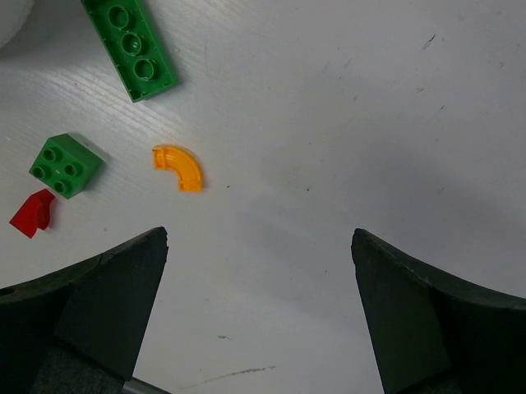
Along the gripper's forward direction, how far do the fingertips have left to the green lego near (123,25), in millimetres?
Approx. 121 millimetres
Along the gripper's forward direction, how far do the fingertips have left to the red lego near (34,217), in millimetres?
Approx. 56 millimetres
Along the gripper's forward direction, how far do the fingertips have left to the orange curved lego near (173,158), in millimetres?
Approx. 84 millimetres
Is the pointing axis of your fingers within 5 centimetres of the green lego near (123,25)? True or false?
False
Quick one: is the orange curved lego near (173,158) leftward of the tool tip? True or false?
True
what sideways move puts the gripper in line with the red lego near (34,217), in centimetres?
Left: 17.0 centimetres
